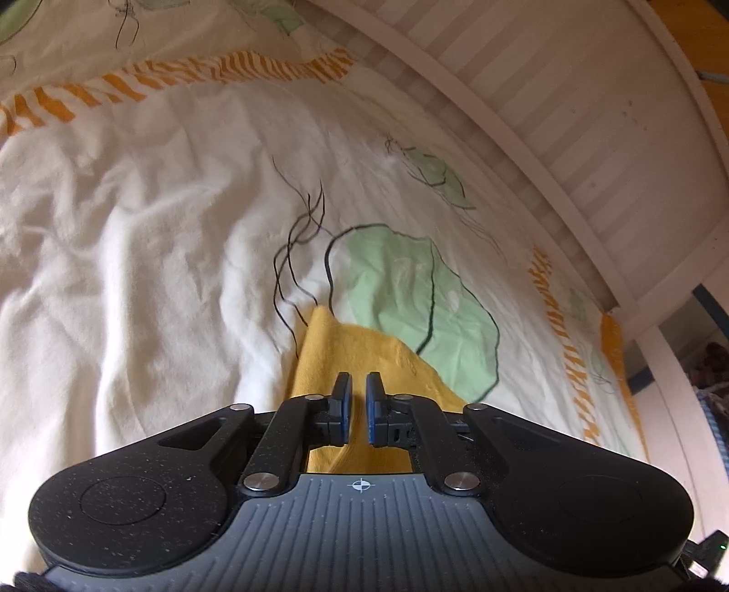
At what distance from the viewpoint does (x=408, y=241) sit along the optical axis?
433 mm

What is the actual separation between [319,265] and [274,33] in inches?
27.69

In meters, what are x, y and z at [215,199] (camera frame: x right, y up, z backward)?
(-0.108, 0.078, -0.229)

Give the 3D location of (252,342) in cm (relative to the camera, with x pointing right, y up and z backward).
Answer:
(-6.2, -2.2, -18.9)

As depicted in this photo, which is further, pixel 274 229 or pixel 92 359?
pixel 274 229

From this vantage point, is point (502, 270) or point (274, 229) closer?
point (274, 229)

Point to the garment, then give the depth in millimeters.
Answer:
[359, 349], 247 millimeters

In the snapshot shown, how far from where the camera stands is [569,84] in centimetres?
73.8

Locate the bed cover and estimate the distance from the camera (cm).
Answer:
[137,272], 15.7 cm

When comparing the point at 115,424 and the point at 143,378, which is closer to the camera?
the point at 115,424

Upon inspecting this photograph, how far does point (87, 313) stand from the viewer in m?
0.13

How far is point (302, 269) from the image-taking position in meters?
0.27

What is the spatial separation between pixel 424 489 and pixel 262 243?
8.74 inches

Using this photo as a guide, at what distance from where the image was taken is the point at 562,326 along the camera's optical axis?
2.352ft

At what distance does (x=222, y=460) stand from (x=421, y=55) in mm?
1056

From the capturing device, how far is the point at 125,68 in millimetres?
250

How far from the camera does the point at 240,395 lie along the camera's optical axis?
0.543 ft

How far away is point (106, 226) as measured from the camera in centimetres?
15.8

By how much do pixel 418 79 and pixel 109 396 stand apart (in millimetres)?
1067
